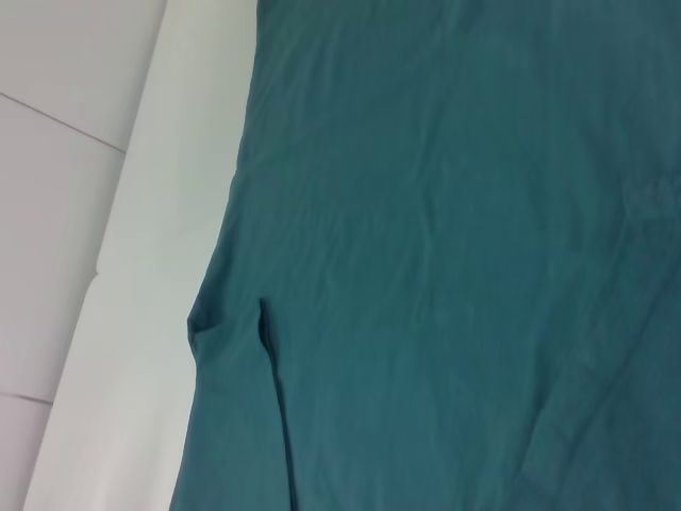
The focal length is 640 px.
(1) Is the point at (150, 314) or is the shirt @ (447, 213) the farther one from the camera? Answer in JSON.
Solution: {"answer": "point at (150, 314)"}
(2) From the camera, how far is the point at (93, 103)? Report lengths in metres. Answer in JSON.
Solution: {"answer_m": 0.989}
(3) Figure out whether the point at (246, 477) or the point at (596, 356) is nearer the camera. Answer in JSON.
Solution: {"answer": "point at (596, 356)"}
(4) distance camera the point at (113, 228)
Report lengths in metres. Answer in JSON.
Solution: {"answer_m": 0.919}
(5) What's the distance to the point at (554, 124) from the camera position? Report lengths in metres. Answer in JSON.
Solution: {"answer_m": 0.358}
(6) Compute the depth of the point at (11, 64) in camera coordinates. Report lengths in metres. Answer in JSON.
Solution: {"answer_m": 0.919}
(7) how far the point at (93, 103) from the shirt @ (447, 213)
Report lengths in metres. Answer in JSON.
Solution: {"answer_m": 0.768}
